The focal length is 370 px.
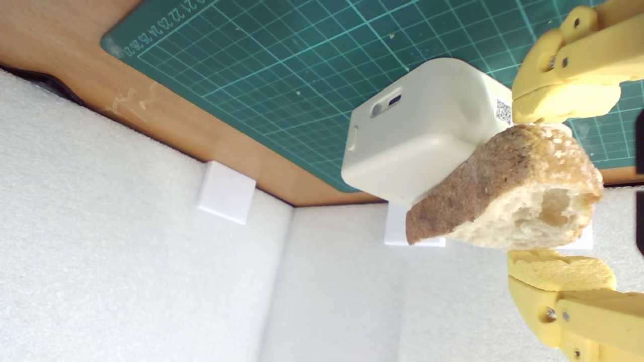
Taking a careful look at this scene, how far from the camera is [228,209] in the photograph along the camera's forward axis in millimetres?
504

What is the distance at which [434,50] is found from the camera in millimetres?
219

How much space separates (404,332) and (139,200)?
1.088 ft

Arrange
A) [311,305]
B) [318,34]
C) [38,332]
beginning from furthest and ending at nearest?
[311,305] → [38,332] → [318,34]

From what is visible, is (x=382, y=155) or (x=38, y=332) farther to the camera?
(x=38, y=332)

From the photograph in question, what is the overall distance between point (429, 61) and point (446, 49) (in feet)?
0.040

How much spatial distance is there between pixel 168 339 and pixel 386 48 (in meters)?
0.409

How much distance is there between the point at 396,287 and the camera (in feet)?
1.406

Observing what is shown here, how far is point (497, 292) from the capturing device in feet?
1.162

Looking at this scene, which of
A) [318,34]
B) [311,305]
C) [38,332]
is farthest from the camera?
[311,305]

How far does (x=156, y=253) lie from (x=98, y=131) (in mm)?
150

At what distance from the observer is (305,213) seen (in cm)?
57.4

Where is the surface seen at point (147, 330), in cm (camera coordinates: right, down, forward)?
(-18.9, 16.2, 43.4)

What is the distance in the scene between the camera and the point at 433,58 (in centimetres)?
22.6

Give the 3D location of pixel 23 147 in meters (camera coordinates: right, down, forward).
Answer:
(-0.276, -0.042, 0.358)

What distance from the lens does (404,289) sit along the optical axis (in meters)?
0.420

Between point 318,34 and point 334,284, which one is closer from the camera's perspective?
point 318,34

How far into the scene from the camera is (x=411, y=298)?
41.2cm

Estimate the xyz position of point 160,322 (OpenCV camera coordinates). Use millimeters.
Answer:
(-178, 156, 445)

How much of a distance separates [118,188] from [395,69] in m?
0.329

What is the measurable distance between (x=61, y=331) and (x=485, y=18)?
0.450 metres

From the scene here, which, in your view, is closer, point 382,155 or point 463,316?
point 382,155

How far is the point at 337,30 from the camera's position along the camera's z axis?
222 mm
